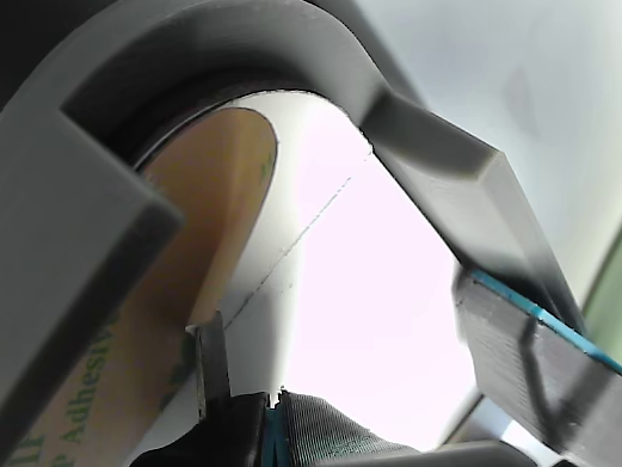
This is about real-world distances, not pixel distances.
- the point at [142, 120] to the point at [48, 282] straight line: 1.0 in
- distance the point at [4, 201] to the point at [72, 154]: 0.4 in
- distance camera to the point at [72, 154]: 3.2 in
